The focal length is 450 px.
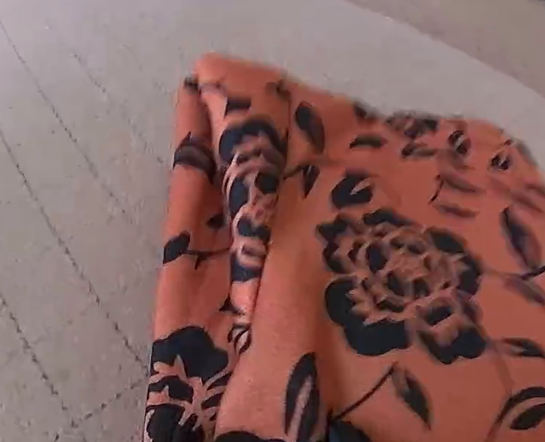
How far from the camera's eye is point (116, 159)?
0.749 feet

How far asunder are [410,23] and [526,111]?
0.200 m

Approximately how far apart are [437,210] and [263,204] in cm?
8.9

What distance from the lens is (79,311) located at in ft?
0.545

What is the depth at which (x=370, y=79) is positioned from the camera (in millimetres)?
386

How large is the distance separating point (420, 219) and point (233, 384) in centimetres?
11.3

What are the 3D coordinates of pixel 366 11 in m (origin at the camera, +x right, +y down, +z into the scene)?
(0.124, -0.283, 0.551)

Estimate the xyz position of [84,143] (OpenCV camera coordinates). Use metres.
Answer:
(-0.100, -0.046, 0.230)

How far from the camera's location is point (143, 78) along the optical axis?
0.285 meters

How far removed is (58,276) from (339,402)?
12.3cm

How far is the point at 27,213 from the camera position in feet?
0.622

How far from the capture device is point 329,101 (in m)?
0.226

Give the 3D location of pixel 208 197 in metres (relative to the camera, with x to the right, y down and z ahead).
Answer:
(-0.024, -0.009, 0.171)

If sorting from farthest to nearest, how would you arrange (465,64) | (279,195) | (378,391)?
1. (465,64)
2. (279,195)
3. (378,391)

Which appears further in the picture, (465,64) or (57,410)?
(465,64)

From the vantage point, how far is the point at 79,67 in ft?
0.912

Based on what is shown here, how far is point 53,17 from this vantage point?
0.321 metres

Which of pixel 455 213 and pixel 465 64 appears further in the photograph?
pixel 465 64

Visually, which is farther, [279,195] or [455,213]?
[455,213]

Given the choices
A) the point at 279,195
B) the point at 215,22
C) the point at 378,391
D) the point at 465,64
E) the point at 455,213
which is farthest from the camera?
the point at 465,64

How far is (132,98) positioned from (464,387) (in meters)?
0.239

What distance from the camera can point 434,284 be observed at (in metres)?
0.167
